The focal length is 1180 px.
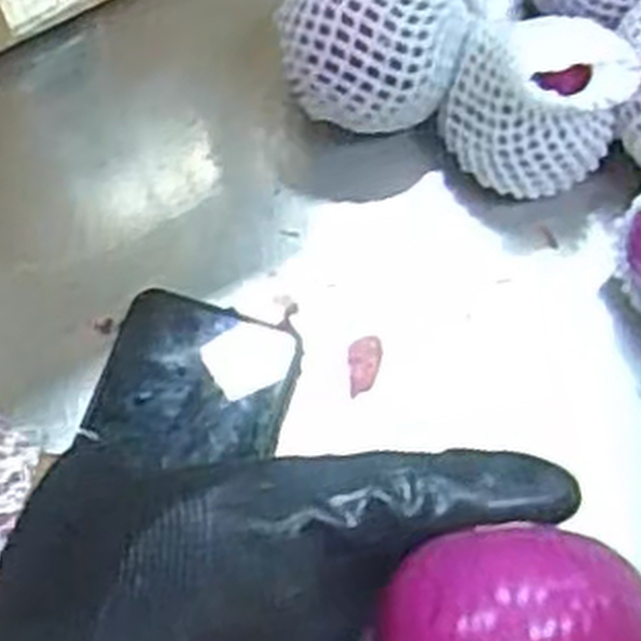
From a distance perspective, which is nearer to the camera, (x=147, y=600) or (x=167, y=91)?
(x=147, y=600)

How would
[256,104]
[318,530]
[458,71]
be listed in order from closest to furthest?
1. [318,530]
2. [458,71]
3. [256,104]

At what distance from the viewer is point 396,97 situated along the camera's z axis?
0.504m

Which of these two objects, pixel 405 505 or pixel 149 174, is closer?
pixel 405 505

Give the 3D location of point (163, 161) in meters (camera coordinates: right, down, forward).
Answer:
(-0.075, -0.076, 0.558)

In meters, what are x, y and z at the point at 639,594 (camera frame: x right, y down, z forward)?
(0.076, 0.064, 0.285)

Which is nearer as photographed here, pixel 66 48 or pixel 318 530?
pixel 318 530

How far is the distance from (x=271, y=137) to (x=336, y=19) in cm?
8.2

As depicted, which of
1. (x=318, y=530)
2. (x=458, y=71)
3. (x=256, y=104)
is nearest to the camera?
(x=318, y=530)

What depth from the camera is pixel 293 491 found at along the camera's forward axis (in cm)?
30.1

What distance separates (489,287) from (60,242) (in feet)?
0.649

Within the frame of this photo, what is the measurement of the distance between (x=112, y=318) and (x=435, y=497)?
25.9 centimetres

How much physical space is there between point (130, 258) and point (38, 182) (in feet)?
0.205

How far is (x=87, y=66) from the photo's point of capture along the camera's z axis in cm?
57.8

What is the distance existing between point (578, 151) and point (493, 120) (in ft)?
0.130

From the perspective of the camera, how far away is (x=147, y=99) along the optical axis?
57.0cm

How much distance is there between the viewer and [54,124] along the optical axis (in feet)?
1.863

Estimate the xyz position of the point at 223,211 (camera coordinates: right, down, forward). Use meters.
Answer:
(-0.045, -0.051, 0.545)

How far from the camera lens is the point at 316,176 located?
55.1 cm

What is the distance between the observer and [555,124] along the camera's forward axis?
1.630ft

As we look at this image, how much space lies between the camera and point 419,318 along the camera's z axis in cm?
52.3

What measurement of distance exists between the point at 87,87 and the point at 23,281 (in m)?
0.106

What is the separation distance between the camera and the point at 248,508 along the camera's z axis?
0.300 meters
